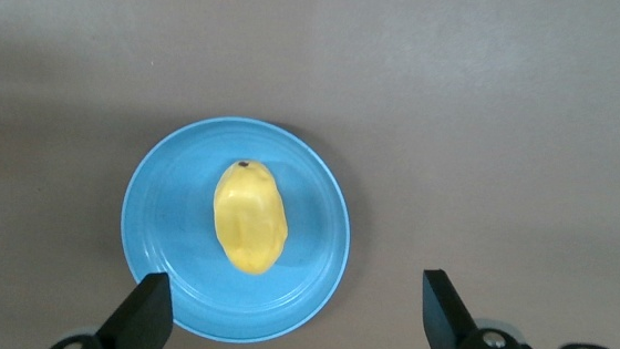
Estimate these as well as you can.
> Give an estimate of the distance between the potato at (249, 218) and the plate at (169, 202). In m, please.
0.104 m or so.
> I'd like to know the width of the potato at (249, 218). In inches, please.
About 2.1 in across.
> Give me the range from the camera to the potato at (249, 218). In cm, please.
It's about 31.9 cm away.
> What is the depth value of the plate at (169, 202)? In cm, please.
Depth: 38.2 cm.
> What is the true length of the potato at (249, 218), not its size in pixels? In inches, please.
Somewhere around 3.4 in.
